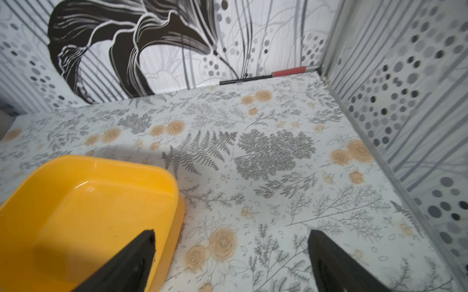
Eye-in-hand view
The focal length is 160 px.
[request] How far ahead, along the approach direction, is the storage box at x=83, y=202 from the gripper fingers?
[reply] 5.9 inches
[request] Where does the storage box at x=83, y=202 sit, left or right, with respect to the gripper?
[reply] left
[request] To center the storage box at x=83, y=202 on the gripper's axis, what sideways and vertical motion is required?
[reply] 10.2 inches left; 4.7 inches down
